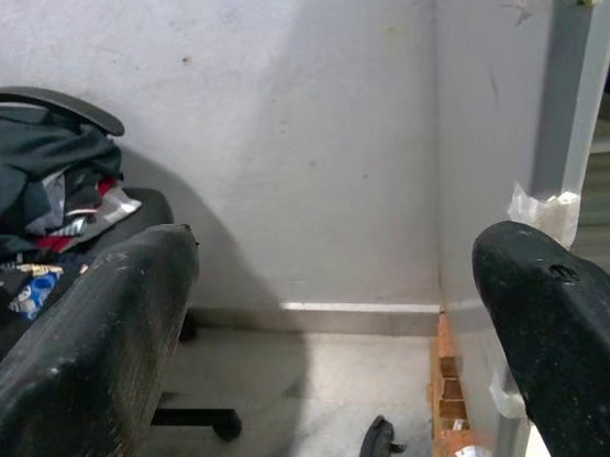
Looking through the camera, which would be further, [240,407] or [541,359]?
[240,407]

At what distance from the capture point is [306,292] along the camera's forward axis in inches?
40.58

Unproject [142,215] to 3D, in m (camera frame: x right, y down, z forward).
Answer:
(-0.276, -0.021, 0.761)

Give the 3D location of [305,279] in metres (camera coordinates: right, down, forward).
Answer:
(0.000, 0.115, 1.004)

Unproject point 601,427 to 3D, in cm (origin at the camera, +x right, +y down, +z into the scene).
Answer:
(4.2, 2.8, 6.3)

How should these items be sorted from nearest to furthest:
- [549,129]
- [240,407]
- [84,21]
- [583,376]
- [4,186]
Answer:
1. [583,376]
2. [549,129]
3. [4,186]
4. [84,21]
5. [240,407]

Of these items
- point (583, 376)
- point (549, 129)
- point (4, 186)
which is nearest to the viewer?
point (583, 376)

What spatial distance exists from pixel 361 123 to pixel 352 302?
1.404 feet

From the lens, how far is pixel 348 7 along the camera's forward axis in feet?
2.16

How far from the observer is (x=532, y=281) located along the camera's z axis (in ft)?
0.25

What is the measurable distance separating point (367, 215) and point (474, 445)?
0.43m

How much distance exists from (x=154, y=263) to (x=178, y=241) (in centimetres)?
1.7

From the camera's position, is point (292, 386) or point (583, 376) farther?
point (292, 386)

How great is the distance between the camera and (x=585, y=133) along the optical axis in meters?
0.25

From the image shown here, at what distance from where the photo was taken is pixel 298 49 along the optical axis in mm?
714

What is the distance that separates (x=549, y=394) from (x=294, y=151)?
0.77 meters

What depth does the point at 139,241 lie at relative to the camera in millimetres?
84

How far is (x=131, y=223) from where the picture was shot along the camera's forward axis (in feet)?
2.44

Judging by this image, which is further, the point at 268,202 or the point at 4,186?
the point at 268,202

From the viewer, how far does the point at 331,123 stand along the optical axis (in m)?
0.78

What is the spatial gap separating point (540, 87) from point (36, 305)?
1.918 feet

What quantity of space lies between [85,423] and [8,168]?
715 mm

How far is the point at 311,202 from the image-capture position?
0.88 meters
